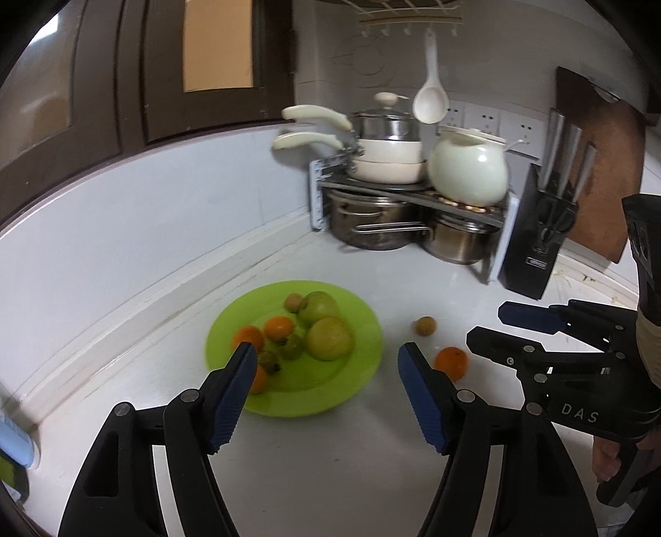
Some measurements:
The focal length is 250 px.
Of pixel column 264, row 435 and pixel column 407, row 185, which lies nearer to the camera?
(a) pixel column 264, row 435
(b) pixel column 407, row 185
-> (a) pixel column 264, row 435
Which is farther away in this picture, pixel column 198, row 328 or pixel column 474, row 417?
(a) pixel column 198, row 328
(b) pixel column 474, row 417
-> (a) pixel column 198, row 328
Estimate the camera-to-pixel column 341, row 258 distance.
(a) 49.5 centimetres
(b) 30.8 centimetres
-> (a) 49.5 centimetres
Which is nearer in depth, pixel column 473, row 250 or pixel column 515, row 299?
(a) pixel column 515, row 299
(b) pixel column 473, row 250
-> (a) pixel column 515, row 299
